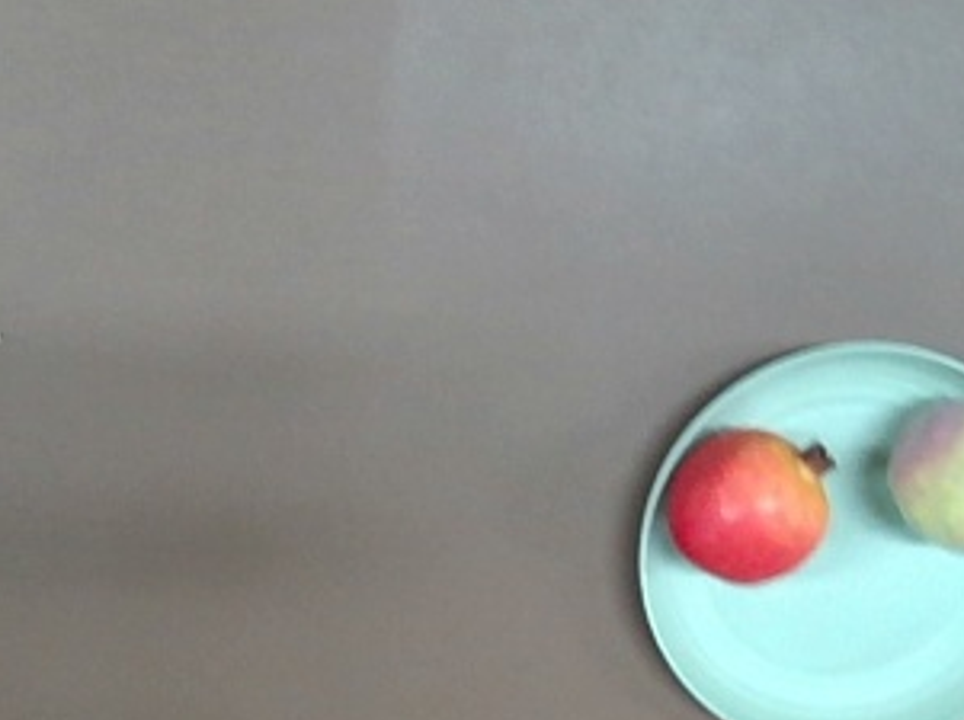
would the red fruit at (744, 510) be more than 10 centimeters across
No

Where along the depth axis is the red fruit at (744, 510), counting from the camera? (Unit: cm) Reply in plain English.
In camera coordinates, the red fruit at (744, 510) has a depth of 60.4 centimeters.

